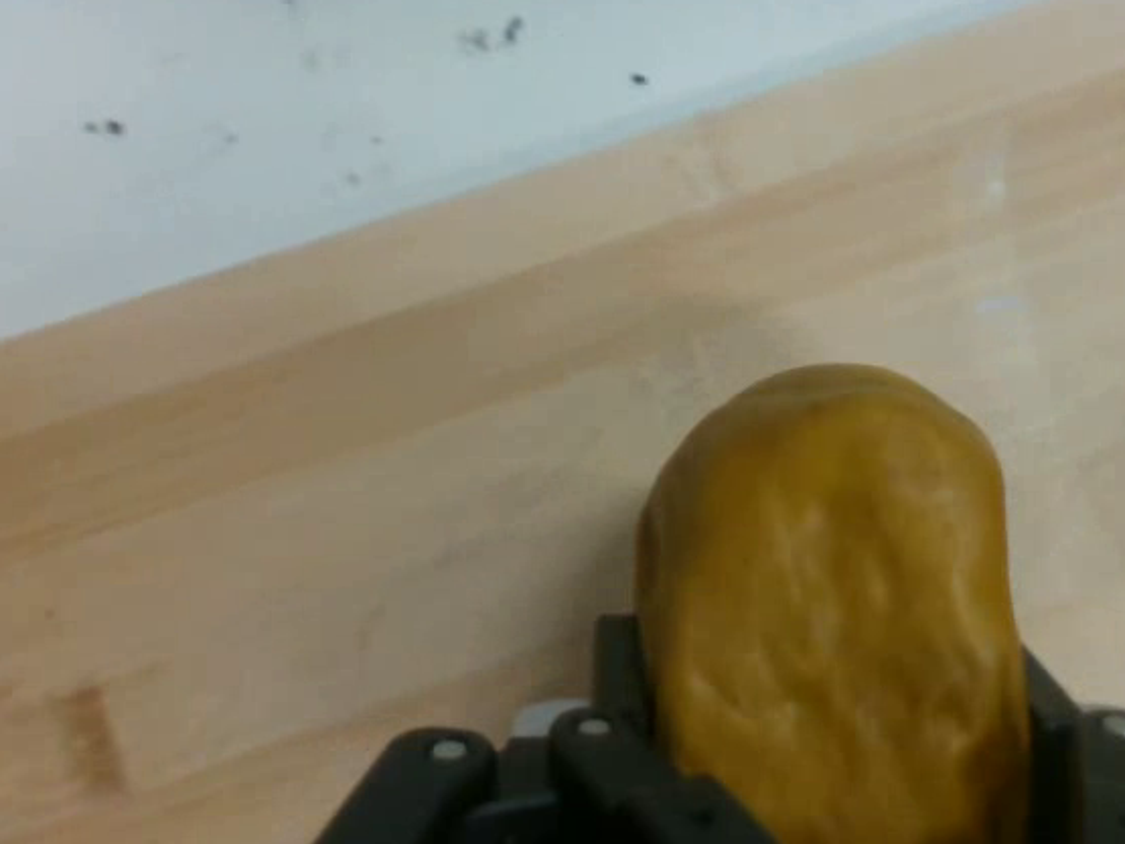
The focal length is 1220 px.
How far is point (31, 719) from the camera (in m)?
0.226
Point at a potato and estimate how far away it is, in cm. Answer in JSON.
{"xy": [828, 599], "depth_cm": 14.2}
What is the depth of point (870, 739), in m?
0.139
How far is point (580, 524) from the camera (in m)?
0.233
